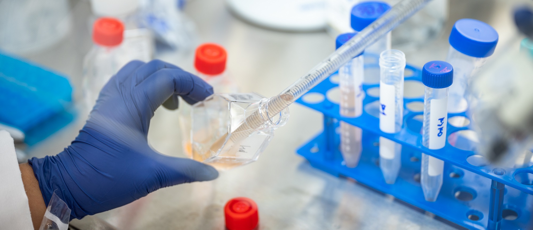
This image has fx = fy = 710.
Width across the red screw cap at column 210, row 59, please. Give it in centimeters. Looks like 3 cm.
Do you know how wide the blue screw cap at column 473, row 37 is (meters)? Close to 0.03 m.
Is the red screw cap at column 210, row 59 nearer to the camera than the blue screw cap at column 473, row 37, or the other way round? The blue screw cap, by the look of it.
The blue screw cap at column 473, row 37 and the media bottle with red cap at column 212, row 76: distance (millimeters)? 209 mm
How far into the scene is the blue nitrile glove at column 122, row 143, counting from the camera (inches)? Roughly 20 in from the viewpoint.
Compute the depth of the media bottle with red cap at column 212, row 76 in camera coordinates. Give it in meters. 0.58 m, roughly.
